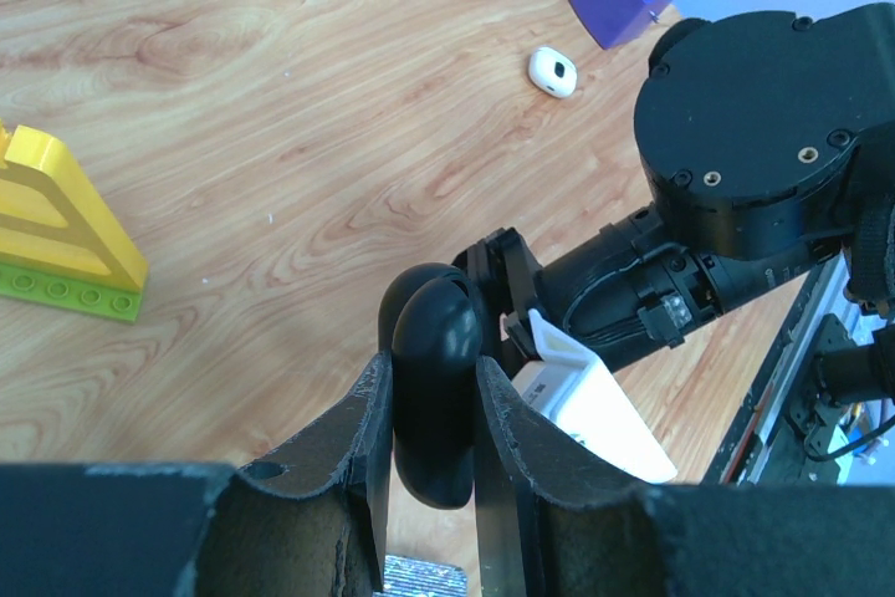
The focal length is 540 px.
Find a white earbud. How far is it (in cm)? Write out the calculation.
Position in the image: (553, 74)
Edge pixels: (530, 61), (576, 83)
Span in the image = √((576 − 530)² + (83 − 61)²) = 51 px
True span ≈ 5.3 cm
Depth = focal length × true span / span in the image = 540 × 5.3 / 51 = 56.1 cm
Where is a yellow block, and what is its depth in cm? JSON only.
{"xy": [22, 214], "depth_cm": 23.6}
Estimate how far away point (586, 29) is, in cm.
62.7
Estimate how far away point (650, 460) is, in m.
0.161
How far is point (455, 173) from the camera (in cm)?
46.8
